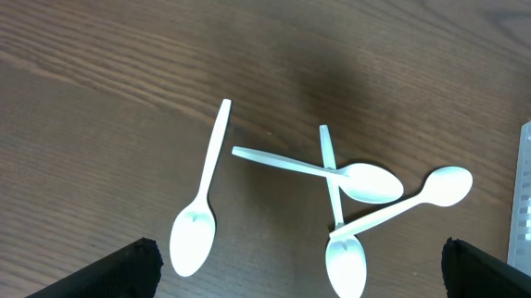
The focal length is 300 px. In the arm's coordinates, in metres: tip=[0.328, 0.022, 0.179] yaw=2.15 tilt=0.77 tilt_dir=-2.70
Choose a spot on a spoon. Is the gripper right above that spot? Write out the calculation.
Spoon: pixel (194, 228)
Where the gripper would land: (268, 249)
Gap right in the picture ≈ -0.066 m
Gap up in the picture ≈ 0.017 m
Picture right, in the arm's axes = (cos(yaw), sin(yaw)) = (cos(2.15), sin(2.15)) = (-0.547, 0.837)
Picture up, in the arm's axes = (-sin(yaw), cos(yaw)) = (-0.837, -0.547)
Move = gap right × picture right + gap up × picture up = -0.066 × (-0.547, 0.837) + 0.017 × (-0.837, -0.547) = (0.022, -0.065) m
New position = tip + move = (0.328, 0.022) + (0.022, -0.065) = (0.350, -0.043) m
Length of the move = √(0.022² + (-0.065)²) = 0.069 m
Lined up (within 0.02 m)? 0.069 ≥ 0.02, so no
